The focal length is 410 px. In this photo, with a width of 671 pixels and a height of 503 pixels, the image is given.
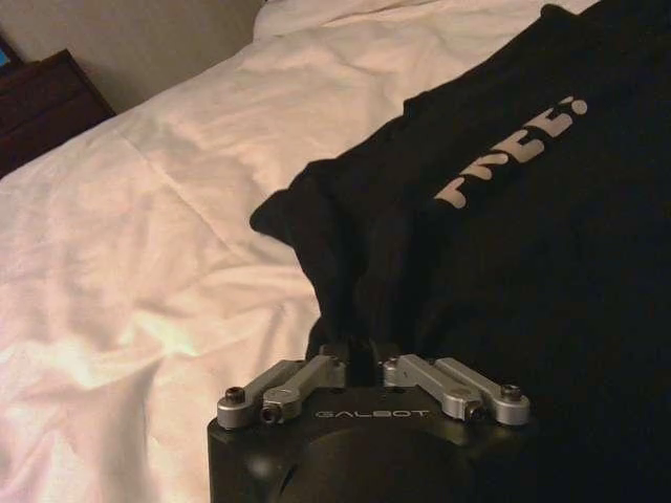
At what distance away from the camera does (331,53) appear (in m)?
0.79

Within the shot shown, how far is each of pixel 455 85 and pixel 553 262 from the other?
33.8cm

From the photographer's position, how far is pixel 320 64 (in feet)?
2.61

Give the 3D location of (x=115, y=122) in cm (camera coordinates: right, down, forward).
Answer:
(-67.3, -41.3, 124.6)

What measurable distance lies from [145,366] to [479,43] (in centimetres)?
60.9

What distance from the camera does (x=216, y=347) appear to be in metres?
0.32

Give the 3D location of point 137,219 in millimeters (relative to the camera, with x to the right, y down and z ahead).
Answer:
(-278, -54, 573)

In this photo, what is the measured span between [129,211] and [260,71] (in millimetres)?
558

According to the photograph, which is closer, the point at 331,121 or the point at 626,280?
the point at 626,280

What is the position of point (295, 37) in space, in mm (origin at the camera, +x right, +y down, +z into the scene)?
(-106, -550, 1024)

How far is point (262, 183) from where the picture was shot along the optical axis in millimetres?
522

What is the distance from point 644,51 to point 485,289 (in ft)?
1.07

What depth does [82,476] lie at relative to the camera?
26.2 centimetres

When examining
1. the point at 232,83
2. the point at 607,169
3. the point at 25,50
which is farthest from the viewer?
the point at 25,50

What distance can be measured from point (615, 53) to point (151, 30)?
3323 mm

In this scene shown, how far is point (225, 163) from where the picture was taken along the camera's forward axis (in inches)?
23.62

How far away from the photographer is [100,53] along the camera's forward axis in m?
2.81

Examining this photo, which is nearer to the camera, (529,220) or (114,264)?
(529,220)

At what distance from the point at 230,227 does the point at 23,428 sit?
0.25 meters

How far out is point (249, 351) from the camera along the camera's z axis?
0.993 feet

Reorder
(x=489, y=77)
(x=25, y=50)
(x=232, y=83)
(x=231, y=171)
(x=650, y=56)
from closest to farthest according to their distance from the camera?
(x=650, y=56) → (x=489, y=77) → (x=231, y=171) → (x=232, y=83) → (x=25, y=50)

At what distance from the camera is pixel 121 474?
25.7 cm

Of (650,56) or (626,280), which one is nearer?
(626,280)
